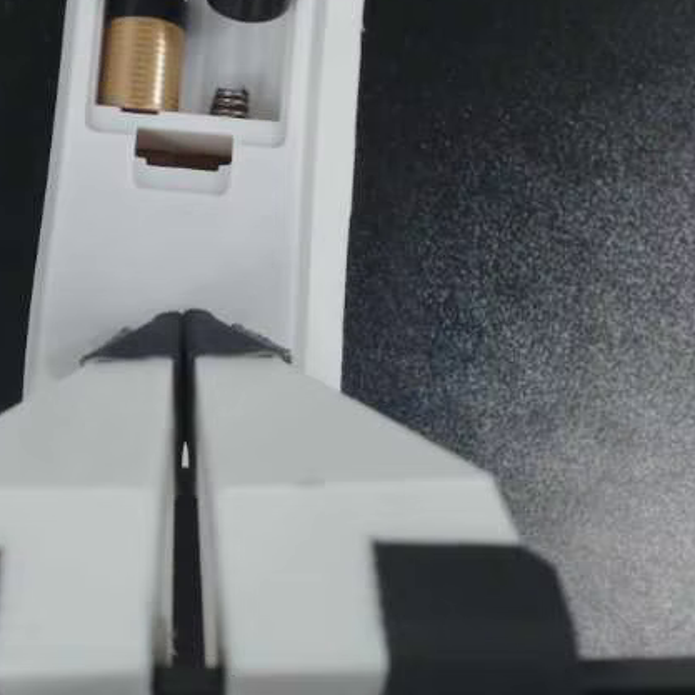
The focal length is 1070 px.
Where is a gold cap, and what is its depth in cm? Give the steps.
Pixel: (144, 45)
Endpoints: (138, 109), (146, 17)
Apparent size = √((146 − 138)² + (109 − 17)²) = 92 px
True size ≈ 1.6 cm
Depth = focal length × true size / apparent size = 1070 × 1.6 / 92 = 18.6 cm
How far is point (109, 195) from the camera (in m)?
0.169
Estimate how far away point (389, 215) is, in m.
0.195
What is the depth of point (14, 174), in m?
0.195
